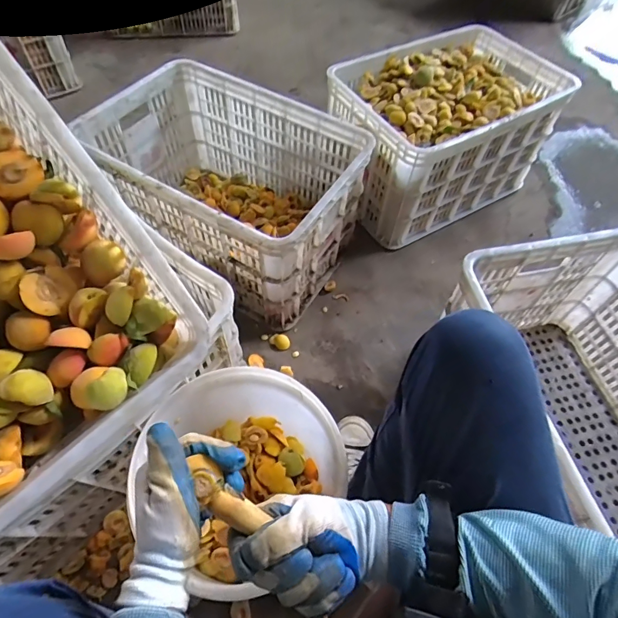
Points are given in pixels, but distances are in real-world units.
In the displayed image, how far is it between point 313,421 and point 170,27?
1.605m

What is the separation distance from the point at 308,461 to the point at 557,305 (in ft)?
2.028

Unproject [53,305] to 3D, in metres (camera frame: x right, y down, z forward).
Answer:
(-0.290, -0.004, 0.462)

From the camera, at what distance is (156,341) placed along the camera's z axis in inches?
18.74

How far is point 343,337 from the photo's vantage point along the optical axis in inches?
35.07

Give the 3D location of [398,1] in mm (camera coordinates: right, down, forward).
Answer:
(345, -1185, 1572)

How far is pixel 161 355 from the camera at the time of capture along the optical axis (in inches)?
19.18

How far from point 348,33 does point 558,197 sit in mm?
1208

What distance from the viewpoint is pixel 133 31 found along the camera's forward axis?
4.887 ft

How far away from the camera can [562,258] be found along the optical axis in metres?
0.701

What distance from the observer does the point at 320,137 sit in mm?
853

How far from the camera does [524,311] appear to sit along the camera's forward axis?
2.752 ft

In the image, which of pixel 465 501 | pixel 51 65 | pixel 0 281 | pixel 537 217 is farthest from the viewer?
pixel 51 65

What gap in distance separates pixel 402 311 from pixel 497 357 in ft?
1.782

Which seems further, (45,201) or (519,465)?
(45,201)

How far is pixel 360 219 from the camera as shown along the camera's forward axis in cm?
101.1

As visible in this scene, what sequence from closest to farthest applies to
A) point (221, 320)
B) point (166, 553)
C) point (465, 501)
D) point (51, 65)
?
1. point (166, 553)
2. point (465, 501)
3. point (221, 320)
4. point (51, 65)

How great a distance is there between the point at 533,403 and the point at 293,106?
724 millimetres

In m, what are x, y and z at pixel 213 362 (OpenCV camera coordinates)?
(-0.149, 0.083, 0.631)

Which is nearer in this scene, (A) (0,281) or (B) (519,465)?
(B) (519,465)

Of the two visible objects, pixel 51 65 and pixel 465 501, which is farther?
pixel 51 65

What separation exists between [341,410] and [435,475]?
1.430ft

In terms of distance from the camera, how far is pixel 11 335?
451mm
